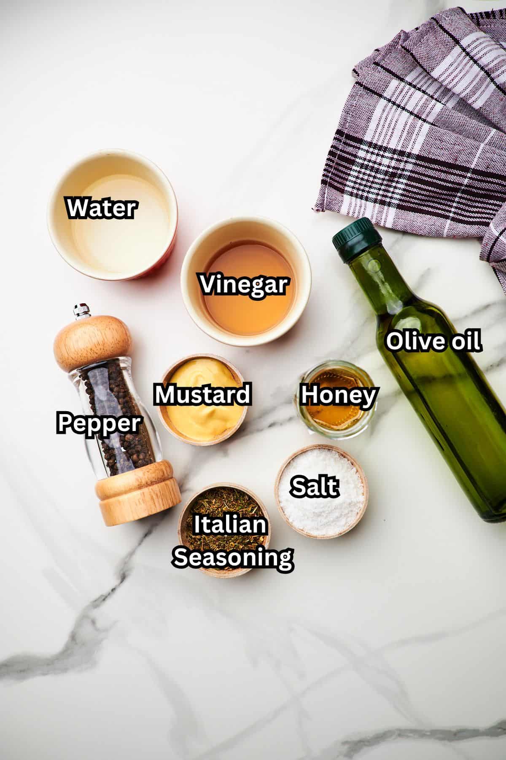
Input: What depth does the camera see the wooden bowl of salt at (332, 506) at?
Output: 49.4 centimetres
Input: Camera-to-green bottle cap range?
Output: 46.0 centimetres
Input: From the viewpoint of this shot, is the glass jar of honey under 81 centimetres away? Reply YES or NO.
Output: YES
